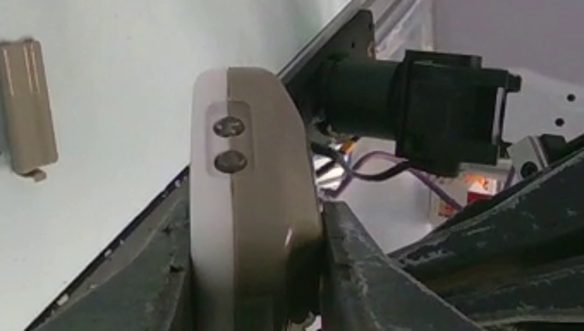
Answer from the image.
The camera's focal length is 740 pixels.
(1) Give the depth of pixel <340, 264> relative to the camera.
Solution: That's 4.3 inches.
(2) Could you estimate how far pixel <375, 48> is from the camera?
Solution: It's 26.5 inches away.
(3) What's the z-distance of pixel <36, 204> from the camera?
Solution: About 13.4 inches from the camera.
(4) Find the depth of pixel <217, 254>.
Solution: It's about 4.2 inches away.
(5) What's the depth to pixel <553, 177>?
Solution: Estimated at 6.2 inches.
